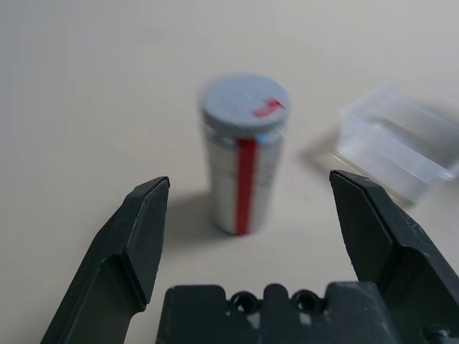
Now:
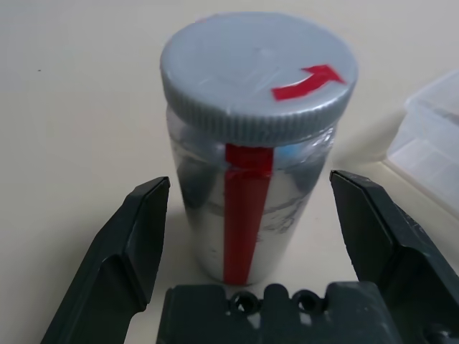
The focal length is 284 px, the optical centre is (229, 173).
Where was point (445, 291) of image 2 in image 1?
on the gripper
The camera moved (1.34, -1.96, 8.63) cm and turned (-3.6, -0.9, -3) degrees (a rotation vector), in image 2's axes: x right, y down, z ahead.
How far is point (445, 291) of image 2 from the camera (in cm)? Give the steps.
Same point in image 1: it moves with the camera, so can't triangulate
Depth by eye ≈ 6.5 cm
